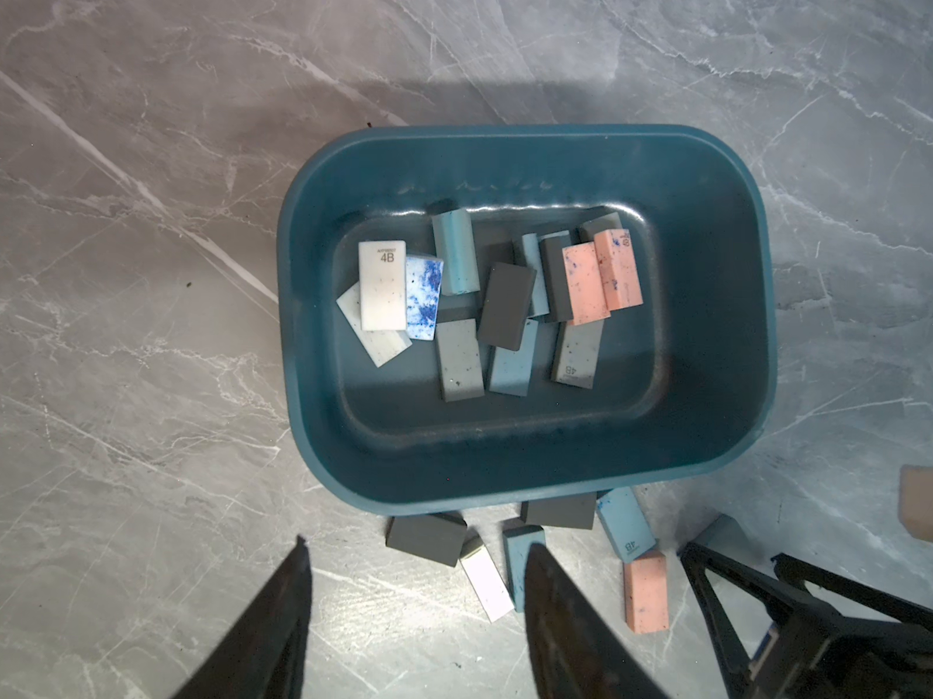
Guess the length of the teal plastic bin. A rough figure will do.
0.24 m

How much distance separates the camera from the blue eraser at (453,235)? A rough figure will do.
0.23 m

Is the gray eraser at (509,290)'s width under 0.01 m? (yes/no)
no

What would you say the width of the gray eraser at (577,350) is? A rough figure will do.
0.03 m

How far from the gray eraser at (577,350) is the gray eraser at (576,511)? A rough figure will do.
0.09 m

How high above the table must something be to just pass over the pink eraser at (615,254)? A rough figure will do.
0.03 m

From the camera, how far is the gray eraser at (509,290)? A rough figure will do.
0.22 m

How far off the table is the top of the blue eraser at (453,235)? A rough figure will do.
0.02 m

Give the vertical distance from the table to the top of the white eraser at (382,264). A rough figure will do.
0.04 m

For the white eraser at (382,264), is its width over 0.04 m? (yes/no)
no

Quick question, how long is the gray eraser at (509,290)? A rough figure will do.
0.04 m

